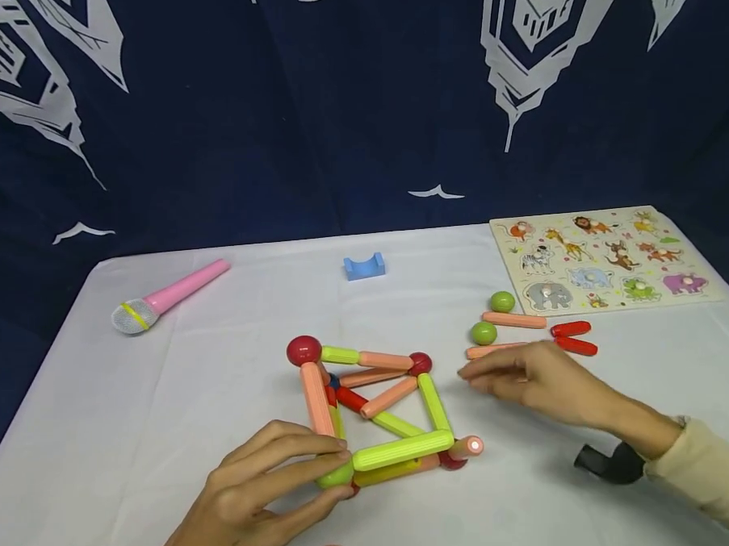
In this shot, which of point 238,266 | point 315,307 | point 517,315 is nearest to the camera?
point 517,315

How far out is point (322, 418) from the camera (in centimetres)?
33.7

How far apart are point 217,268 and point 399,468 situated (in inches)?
17.11

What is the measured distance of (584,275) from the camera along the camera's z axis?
573mm

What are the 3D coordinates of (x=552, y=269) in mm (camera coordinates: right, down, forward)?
(297, -7, 589)

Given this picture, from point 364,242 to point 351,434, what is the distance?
0.34m

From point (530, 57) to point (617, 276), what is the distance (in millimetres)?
373

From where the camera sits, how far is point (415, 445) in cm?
31.9

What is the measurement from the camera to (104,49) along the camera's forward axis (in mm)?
382

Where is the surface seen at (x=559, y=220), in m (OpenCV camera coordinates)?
(0.344, -0.103, 0.656)

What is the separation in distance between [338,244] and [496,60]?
0.38 m

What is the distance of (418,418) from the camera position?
0.46 m

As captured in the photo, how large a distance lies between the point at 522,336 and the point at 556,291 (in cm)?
10.6

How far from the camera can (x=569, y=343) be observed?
0.50 metres

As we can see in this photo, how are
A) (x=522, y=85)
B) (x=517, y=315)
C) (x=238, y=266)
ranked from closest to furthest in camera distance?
(x=522, y=85) < (x=517, y=315) < (x=238, y=266)

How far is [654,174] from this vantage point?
57.2 cm

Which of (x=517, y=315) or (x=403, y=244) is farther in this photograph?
(x=403, y=244)

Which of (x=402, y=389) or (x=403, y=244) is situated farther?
(x=403, y=244)

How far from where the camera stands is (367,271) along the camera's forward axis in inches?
23.71

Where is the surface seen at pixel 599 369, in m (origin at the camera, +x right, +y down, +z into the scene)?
(0.298, 0.136, 0.468)

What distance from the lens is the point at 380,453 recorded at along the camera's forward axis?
316 millimetres

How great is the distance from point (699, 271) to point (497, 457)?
451mm
